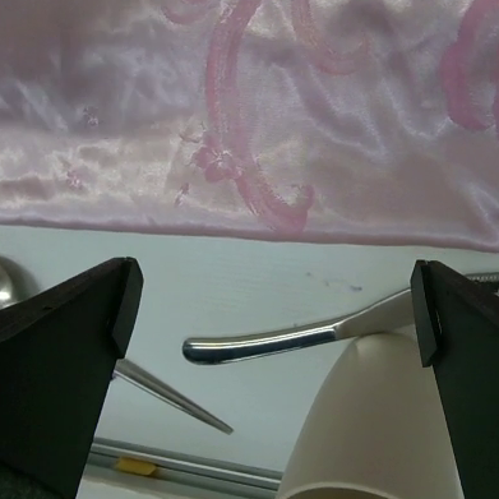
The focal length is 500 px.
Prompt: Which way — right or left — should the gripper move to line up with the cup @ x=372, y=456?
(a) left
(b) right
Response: b

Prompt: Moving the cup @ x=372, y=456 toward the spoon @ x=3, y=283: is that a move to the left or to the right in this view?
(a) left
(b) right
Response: a

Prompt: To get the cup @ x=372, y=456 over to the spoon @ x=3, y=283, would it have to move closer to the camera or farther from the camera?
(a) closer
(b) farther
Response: b

